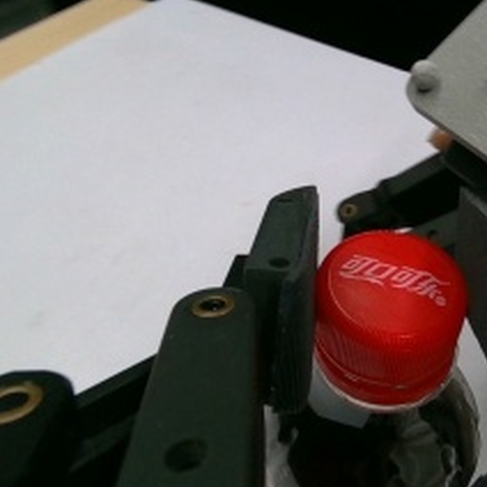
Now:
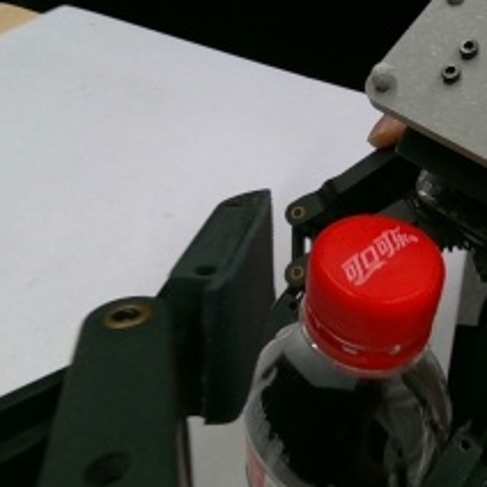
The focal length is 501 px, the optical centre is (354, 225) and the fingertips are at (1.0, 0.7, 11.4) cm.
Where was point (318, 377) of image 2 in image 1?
[323, 409]
